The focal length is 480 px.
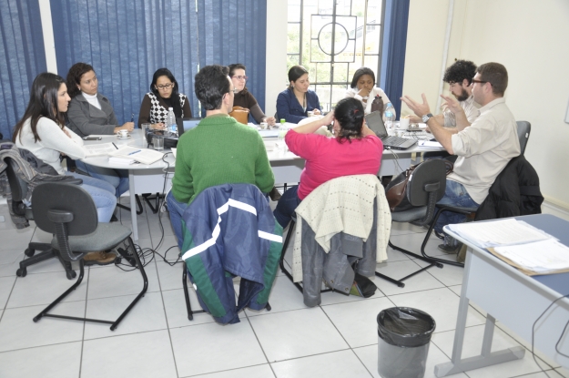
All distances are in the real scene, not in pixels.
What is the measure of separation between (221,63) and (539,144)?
10.2 feet

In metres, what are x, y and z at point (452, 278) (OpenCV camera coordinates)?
(1.08, 0.57, 3.10)

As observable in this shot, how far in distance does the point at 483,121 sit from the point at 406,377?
169 centimetres

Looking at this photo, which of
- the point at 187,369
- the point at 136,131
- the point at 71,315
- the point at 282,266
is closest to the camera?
the point at 187,369

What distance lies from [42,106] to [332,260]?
1.91 m

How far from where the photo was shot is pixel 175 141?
3.35 metres

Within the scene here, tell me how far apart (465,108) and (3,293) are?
3441 mm

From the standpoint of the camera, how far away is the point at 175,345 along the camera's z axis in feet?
7.72

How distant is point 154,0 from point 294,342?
3463 mm

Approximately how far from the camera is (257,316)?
8.57 feet

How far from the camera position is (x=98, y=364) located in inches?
86.6

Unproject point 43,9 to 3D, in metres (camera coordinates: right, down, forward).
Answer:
(-2.12, -1.57, 4.24)

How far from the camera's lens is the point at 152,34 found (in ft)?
14.9

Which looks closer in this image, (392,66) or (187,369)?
(187,369)

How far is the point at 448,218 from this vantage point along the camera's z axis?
344 centimetres

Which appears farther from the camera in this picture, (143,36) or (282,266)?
(143,36)

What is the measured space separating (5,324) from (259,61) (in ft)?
11.1

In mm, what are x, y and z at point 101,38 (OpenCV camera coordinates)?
(-1669, -1370, 4406)

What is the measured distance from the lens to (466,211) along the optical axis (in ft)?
10.2

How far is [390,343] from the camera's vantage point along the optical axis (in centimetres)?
207

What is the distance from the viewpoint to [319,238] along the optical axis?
246 cm

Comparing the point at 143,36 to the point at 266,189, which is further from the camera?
the point at 143,36

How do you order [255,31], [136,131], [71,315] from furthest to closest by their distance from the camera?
[255,31], [136,131], [71,315]
